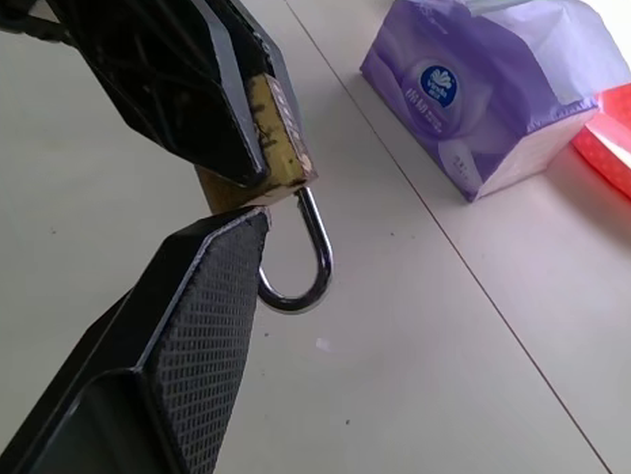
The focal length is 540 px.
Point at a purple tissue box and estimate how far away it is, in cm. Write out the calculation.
Pixel: (459, 78)
Opposite edges: (419, 141), (514, 35)
Apparent size = sqrt((514 - 419)^2 + (141 - 35)^2) = 142 px
Actual size ≈ 8.8 cm
Depth = focal length * actual size / apparent size = 540 * 8.8 / 142 = 33.5 cm
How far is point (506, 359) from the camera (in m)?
0.28
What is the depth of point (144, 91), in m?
0.10
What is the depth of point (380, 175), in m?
0.33
